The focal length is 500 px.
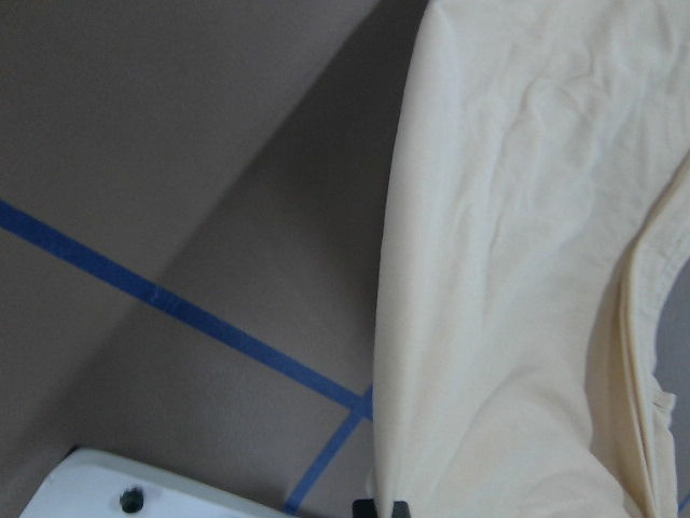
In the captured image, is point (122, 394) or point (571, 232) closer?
point (122, 394)

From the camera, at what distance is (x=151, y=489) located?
248 mm

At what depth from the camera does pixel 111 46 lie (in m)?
0.201

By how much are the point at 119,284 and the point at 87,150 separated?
0.194 feet

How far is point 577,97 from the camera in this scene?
28.8cm

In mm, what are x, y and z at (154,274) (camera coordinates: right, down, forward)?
(-88, 6, 231)

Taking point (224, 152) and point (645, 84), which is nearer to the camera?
point (224, 152)

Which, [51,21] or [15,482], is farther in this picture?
[15,482]

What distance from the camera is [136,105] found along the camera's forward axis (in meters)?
0.210

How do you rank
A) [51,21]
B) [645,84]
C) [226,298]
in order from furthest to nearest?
1. [645,84]
2. [226,298]
3. [51,21]

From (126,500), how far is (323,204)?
0.568 feet

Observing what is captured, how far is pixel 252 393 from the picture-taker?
10.42 inches

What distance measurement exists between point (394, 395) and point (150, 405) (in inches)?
5.49

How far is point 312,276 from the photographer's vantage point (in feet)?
0.853

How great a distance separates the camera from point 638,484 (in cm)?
36.2

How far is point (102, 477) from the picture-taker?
0.237 metres

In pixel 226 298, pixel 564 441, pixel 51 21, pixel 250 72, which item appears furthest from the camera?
pixel 564 441

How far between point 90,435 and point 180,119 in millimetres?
154

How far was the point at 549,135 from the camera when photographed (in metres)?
0.284

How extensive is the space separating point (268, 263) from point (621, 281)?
0.249 m

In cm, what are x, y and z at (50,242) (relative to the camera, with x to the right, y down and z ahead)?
(-12.4, -0.8, 21.0)

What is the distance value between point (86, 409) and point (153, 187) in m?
0.109

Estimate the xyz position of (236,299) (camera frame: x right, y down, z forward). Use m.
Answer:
(-0.054, 0.019, 0.249)
